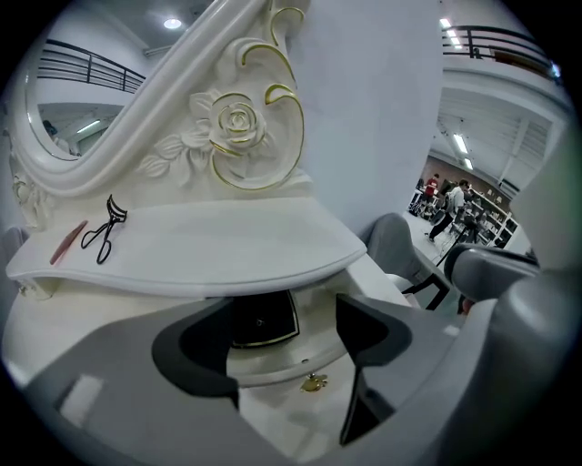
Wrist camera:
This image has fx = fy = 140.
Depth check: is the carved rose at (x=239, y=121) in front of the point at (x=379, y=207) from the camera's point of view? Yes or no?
yes
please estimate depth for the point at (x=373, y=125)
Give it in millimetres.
209 mm
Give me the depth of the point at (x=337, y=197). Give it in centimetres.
29 cm
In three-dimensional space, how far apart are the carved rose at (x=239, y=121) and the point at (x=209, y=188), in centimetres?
9 cm
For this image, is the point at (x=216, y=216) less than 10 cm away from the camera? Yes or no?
no
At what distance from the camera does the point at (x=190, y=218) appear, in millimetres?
139 mm
